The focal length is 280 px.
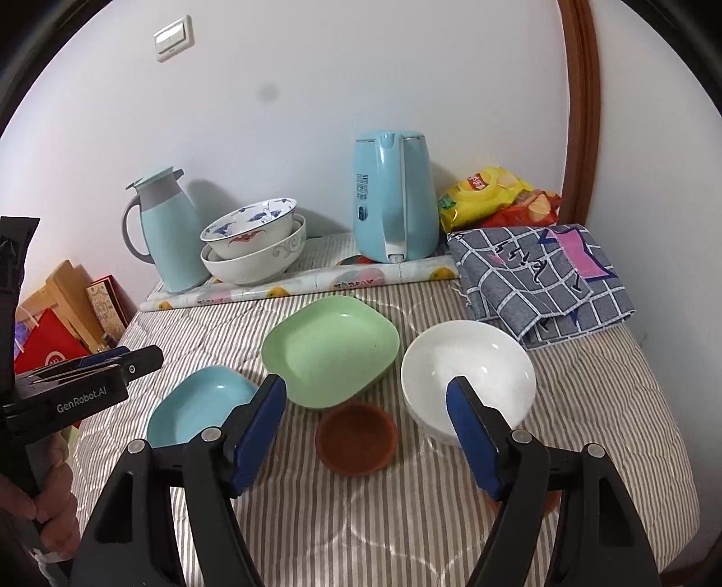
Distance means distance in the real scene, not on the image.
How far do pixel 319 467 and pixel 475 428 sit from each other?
7.95 inches

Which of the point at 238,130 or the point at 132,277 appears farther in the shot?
the point at 132,277

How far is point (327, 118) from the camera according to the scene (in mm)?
416

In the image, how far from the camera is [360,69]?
354mm

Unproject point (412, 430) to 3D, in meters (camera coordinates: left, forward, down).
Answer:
(-0.044, 0.248, 0.119)

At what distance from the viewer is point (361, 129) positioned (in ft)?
1.42

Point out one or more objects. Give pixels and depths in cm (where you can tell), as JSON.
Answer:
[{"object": "small brown dish", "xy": [357, 438], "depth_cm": 23.5}, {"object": "striped quilt", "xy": [406, 533], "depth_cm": 17.4}, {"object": "white bowl", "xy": [469, 370]}]

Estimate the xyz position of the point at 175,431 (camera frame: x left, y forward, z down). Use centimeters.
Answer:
(22.7, 24.8, 14.7)

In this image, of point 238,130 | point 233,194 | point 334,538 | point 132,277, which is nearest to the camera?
point 334,538

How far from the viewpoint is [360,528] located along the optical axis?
18.1 centimetres

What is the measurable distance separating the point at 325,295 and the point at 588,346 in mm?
387

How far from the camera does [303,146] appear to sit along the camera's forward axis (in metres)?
0.45

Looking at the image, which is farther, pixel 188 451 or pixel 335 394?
pixel 335 394

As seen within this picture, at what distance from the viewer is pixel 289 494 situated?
208 millimetres

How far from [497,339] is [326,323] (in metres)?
0.21

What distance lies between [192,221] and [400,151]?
39.9 centimetres

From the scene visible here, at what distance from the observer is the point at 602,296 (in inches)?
11.61

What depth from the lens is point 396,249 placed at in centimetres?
40.8
